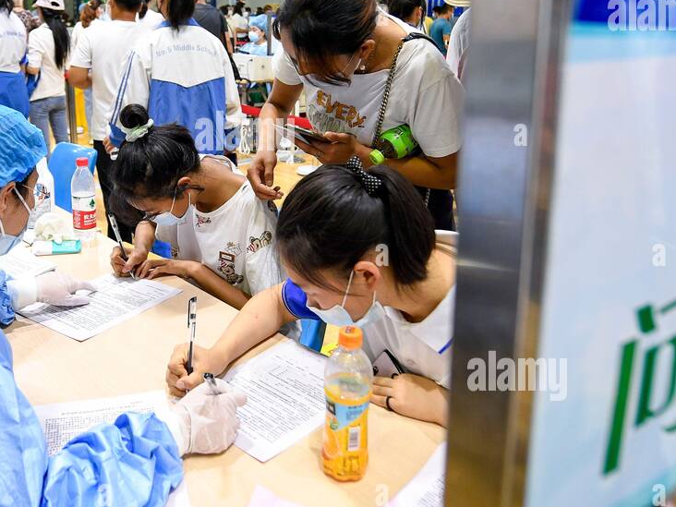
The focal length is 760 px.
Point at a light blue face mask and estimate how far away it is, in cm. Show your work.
Location: (344, 316)
Endpoints: (307, 308), (381, 312)
Span in the image = √((381 − 307)² + (312 − 308)²) = 74 px
Real span ≈ 11.1 cm
Distance = focal length × real span ÷ span in the image = 760 × 11.1 ÷ 74 = 114.0 cm
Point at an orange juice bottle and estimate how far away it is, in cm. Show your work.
Location: (347, 408)
Endpoints: (344, 479), (349, 326)
Span in the image = √((349 − 344)² + (479 − 326)²) = 153 px
Real span ≈ 20.2 cm
Distance = focal length × real span ÷ span in the image = 760 × 20.2 ÷ 153 = 100.3 cm
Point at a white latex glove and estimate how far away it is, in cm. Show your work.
Location: (49, 290)
Endpoints: (7, 289), (95, 288)
Span in the image = √((95 − 7)² + (289 − 288)²) = 88 px
Real span ≈ 17.9 cm
Distance = focal length × real span ÷ span in the image = 760 × 17.9 ÷ 88 = 154.6 cm
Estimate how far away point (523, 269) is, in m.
0.42
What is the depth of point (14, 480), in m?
0.85
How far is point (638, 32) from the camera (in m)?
0.44
